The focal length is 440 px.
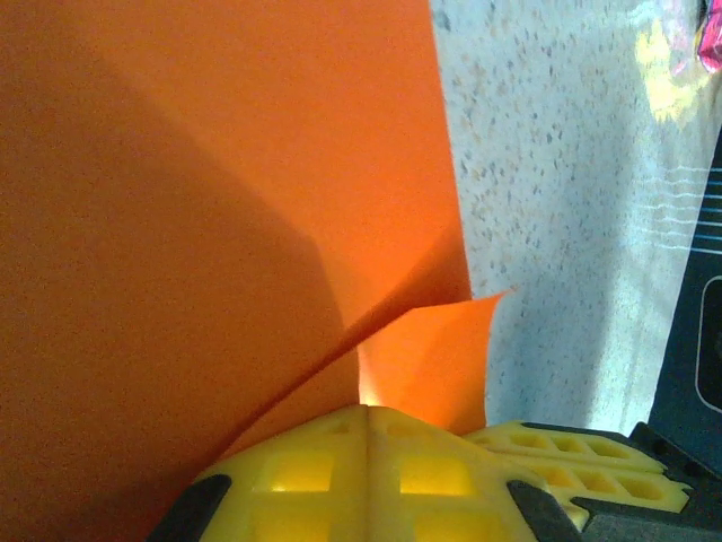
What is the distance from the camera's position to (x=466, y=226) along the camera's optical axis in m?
0.116

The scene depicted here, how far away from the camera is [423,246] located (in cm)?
10.1

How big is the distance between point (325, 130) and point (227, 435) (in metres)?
0.053

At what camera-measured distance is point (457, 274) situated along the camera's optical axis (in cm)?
11.4

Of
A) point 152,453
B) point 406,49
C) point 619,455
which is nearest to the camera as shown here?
point 152,453

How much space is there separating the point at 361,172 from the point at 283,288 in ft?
0.087

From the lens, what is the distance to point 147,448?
2.40 inches

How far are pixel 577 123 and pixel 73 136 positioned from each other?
167 millimetres

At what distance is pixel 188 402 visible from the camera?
64mm

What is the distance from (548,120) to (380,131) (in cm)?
8.7

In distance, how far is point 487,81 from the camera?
11.2 cm

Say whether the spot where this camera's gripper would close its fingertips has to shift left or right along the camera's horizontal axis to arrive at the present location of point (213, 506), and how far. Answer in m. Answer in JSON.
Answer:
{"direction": "left", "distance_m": 0.021}

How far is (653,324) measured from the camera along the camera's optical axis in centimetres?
40.7

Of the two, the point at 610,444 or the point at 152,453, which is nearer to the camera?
the point at 152,453

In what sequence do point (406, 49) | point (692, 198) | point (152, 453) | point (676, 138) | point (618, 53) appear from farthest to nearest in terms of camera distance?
point (692, 198) > point (676, 138) > point (618, 53) > point (406, 49) > point (152, 453)

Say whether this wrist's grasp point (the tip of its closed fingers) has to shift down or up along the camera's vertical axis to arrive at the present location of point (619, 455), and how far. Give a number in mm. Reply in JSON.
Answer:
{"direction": "down", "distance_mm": 21}

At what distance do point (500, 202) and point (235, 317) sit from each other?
0.297ft

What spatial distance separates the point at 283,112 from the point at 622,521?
0.110 metres

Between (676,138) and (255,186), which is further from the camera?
(676,138)

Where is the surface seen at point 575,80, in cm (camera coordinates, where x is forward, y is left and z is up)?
(15.6, -7.7, 6.8)

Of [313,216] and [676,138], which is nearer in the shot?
[313,216]

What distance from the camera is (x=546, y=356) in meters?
0.187

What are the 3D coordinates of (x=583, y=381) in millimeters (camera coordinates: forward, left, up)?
(244, -125, -62)

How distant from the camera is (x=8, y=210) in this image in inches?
1.79

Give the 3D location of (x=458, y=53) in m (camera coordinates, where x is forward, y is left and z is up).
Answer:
(0.100, -0.022, 0.050)

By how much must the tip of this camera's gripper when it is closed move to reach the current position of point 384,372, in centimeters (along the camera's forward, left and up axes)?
(0.3, -0.4, 1.2)

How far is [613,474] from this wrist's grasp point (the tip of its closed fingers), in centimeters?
7.2
